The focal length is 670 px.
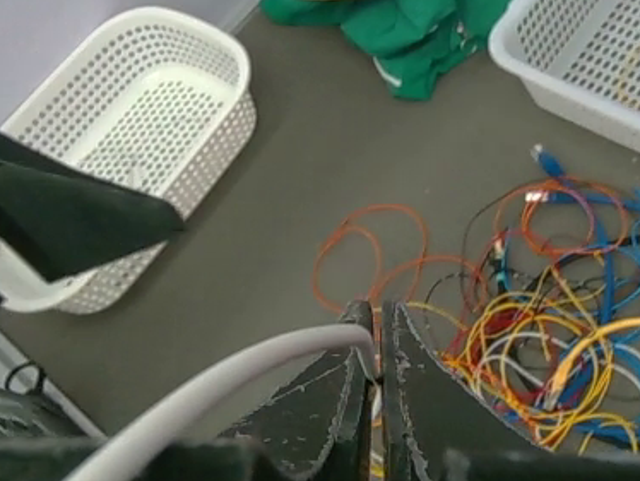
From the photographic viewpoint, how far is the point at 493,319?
1.957 ft

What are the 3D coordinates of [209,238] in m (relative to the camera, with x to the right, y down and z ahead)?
(-0.116, -0.002, 0.737)

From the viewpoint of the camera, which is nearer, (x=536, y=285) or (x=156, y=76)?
(x=536, y=285)

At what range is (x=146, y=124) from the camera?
83.5 centimetres

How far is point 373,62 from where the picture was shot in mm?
775

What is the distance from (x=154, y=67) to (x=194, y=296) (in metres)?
0.32

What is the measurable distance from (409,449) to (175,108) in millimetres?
801

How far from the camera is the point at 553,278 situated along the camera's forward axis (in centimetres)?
59.7

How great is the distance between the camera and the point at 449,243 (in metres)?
0.65

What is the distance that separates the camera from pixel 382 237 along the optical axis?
0.67m

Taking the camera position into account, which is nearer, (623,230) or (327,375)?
(327,375)

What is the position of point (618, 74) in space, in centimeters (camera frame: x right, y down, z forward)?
(31.2, -17.4, 66.6)

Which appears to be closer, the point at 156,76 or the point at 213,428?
the point at 213,428

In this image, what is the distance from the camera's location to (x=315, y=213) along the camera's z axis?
27.96 inches

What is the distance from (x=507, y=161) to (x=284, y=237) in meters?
0.24

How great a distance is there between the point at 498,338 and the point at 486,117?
9.62 inches

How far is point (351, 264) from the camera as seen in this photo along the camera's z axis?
67.1 centimetres
